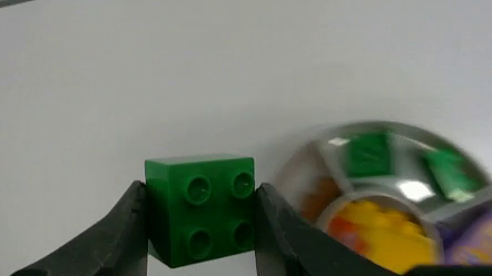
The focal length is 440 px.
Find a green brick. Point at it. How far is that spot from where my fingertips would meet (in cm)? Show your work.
Where the fingertips would meet: at (203, 193), depth ≈ 14.9 cm
Green brick: at (199, 210), depth ≈ 12.9 cm
Forward = object depth - fingertip depth = 12.9 - 14.9 = -2.0 cm
Right of the fingertips ≈ -0.1 cm
Down from the fingertips ≈ 0.2 cm
Total distance = √(forward² + right² + down²) = √((-2.0)² + (-0.1)² + 0.2²) = 2.0 cm
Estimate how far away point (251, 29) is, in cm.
39.2
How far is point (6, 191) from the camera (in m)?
0.469
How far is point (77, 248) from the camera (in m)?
0.089
